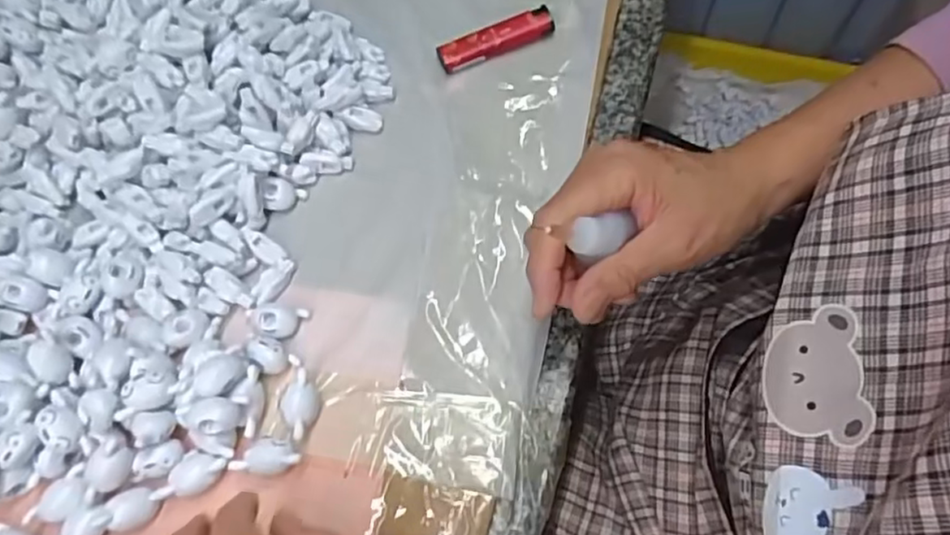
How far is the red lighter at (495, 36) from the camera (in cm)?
40.5
